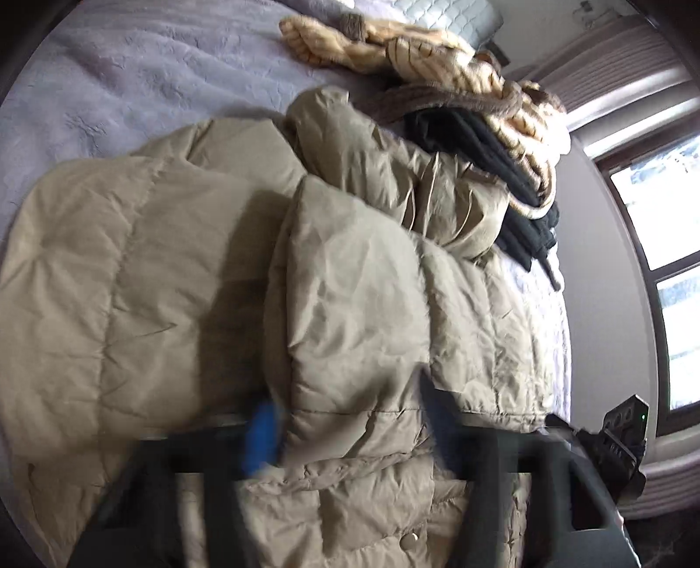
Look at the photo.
What's the camera's distance to the beige quilted puffer jacket at (359, 306)?
Answer:
4.5 in
What's the camera's distance to point (316, 486)?
Answer:
4.3 in
What's the camera's distance to point (325, 424)?
Answer:
3.7 in
What's the camera's distance to point (526, 238)?
Answer:
15.8 in
What's the camera's distance to point (300, 83)?
Answer:
9.7 in
What's the camera's distance to point (249, 114)?
Answer:
7.8 in
Depth to point (391, 485), please.
Answer:
5.6 in
What's the range from the camera to point (250, 299)?
Answer:
4.6 in
